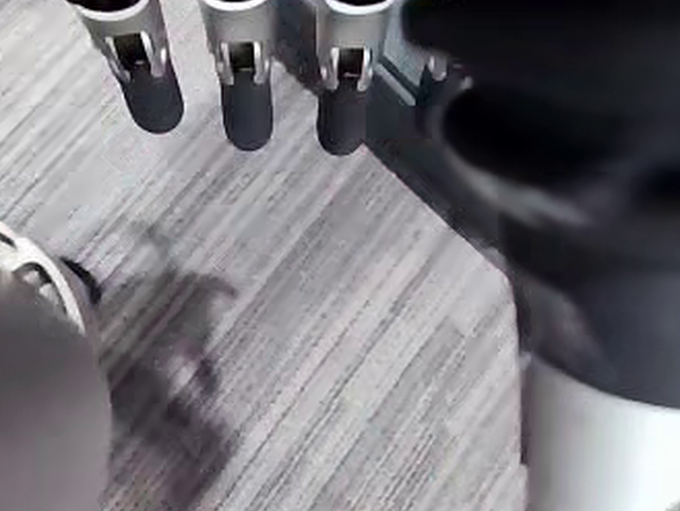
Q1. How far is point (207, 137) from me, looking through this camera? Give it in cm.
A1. 59.0 cm

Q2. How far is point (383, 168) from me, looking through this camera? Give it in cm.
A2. 63.9 cm

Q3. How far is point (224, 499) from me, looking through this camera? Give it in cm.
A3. 56.1 cm

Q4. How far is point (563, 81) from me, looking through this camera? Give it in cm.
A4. 6.5 cm

